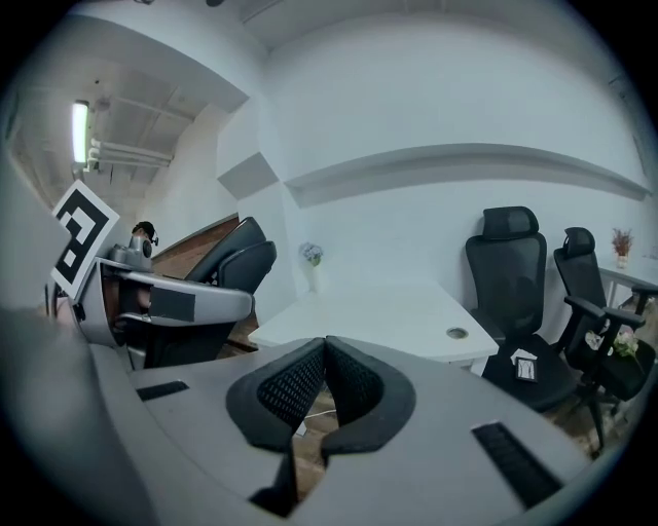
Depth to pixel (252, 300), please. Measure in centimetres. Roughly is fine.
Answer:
12 cm
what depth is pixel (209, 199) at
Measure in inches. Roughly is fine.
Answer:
47 in
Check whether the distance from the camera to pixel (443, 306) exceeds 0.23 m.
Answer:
Yes
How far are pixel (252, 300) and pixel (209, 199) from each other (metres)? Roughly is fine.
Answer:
1.61 m
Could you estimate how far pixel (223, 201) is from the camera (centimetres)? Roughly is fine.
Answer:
112 cm
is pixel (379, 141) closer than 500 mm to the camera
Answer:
No
